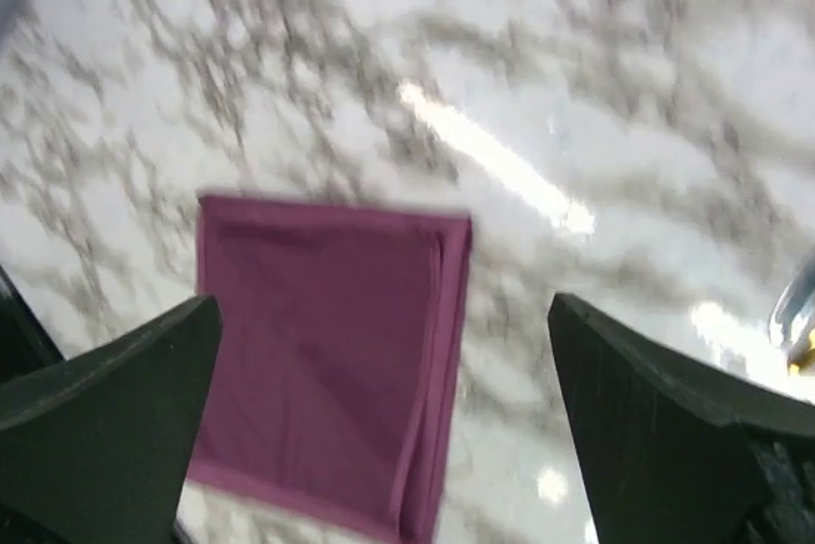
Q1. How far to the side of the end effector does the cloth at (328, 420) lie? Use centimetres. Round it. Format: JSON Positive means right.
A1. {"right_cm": -5}

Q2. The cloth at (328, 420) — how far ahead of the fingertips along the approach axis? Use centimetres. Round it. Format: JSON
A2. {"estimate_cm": 10}

